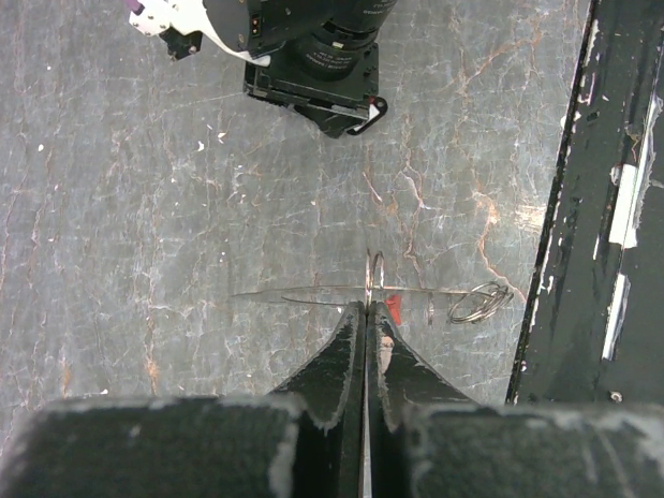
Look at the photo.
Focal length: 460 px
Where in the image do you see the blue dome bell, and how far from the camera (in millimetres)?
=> not found
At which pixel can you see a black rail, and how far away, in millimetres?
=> 566,263, 379 mm
